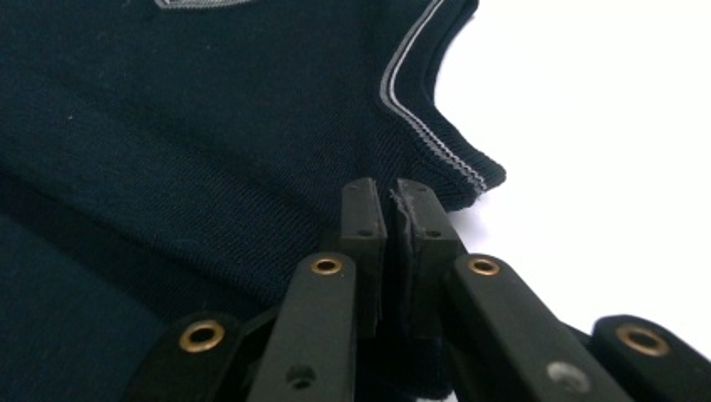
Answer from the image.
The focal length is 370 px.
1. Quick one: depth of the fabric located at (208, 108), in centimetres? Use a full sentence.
The depth of the fabric located at (208, 108) is 18.6 cm.
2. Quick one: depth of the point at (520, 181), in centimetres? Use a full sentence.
The depth of the point at (520, 181) is 17.2 cm.
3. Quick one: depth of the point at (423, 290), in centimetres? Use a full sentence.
The depth of the point at (423, 290) is 8.0 cm.
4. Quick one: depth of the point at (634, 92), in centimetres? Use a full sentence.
The depth of the point at (634, 92) is 21.8 cm.
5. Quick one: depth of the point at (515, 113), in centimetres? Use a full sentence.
The depth of the point at (515, 113) is 20.1 cm.
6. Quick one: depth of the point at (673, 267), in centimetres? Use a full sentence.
The depth of the point at (673, 267) is 14.8 cm.
